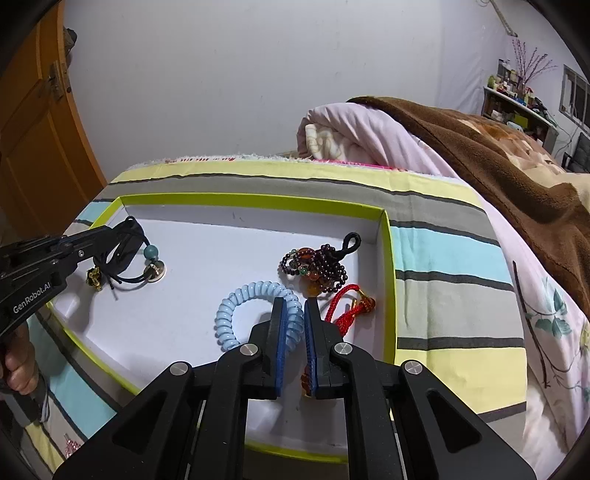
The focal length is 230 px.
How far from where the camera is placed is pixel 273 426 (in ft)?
0.300

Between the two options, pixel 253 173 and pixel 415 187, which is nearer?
pixel 415 187

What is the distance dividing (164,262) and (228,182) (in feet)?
0.392

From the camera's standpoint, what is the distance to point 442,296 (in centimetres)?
13.1

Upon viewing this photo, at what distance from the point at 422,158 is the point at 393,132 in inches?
3.23

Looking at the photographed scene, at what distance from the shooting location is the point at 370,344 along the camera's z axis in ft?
0.382

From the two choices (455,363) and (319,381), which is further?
(455,363)

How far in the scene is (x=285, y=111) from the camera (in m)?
1.034

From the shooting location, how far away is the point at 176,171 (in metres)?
0.284

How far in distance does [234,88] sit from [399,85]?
38.08 inches

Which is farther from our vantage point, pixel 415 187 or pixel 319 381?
pixel 415 187

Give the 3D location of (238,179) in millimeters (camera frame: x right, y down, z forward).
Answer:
(-64, -78, 247)

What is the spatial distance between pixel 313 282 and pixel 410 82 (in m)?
1.547

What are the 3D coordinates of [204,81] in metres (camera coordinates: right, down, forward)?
(-0.421, -0.786, 0.801)

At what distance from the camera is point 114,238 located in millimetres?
162

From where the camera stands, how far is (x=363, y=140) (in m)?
0.394

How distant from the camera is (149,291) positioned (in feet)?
0.497

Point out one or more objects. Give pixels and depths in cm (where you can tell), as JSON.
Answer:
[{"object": "red cord charm", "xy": [346, 306]}, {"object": "light-blue coil hair tie", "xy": [240, 302]}, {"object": "orange wooden door", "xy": [33, 129]}, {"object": "dark-red bead bracelet", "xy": [320, 264]}, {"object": "teal bead", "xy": [151, 252], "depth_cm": 16.3}]
